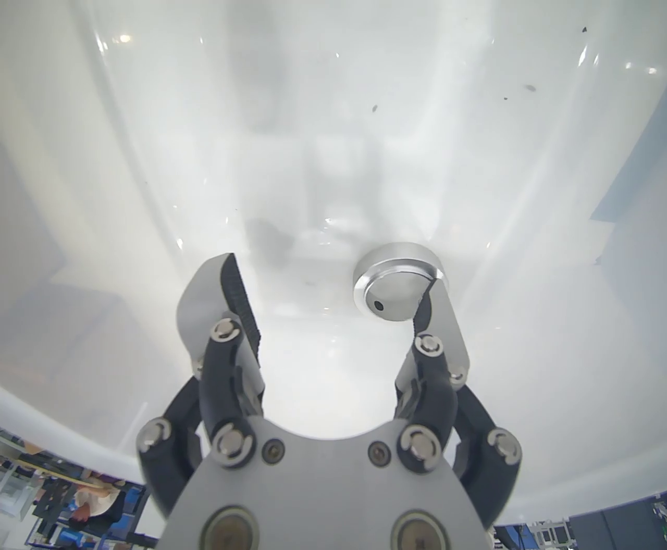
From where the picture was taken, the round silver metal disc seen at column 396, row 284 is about 127 millimeters away.
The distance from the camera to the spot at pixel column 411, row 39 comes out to 75 millimeters.
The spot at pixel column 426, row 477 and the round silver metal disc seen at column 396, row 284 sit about 86 millimeters from each other.
